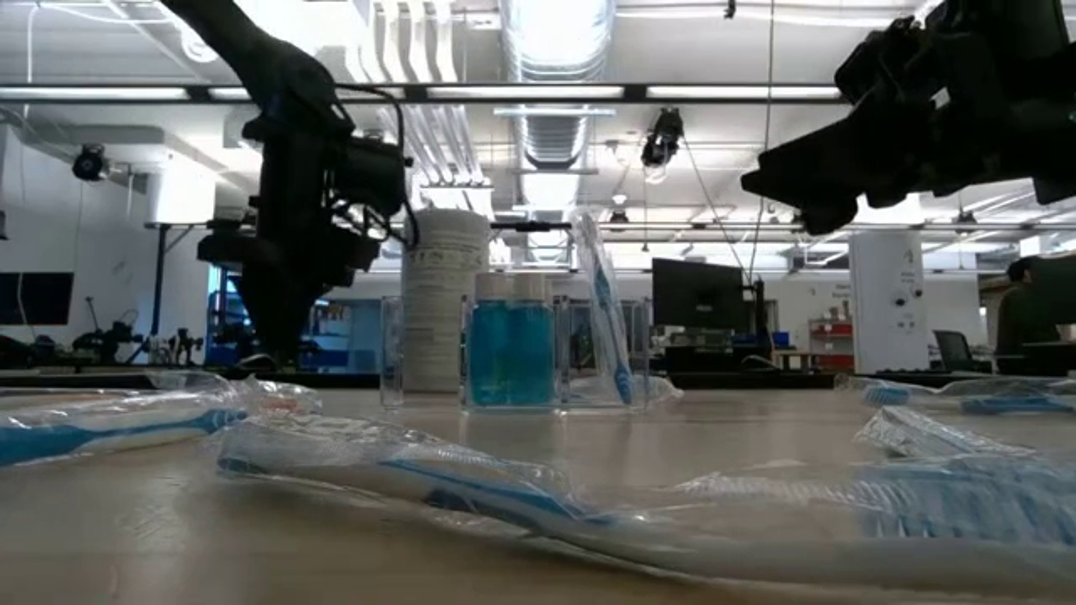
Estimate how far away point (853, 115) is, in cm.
33.9
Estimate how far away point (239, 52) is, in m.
0.495
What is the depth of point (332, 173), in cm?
55.3
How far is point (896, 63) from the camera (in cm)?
35.9
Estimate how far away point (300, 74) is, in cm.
50.5
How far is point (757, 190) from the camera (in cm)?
39.1
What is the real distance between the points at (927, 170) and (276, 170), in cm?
51.1
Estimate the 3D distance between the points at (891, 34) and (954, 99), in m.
0.107
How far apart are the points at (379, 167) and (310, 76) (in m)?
0.100
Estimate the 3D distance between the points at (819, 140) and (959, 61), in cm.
7.8
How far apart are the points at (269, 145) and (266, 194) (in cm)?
4.5
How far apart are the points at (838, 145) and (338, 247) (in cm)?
40.5
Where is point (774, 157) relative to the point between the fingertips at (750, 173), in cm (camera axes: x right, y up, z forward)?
0.6, 0.6, -2.3
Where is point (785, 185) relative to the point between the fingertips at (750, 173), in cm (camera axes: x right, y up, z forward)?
3.2, -0.4, 1.7
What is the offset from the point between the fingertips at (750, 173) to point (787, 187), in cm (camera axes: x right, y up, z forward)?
3.3, -0.6, 1.7
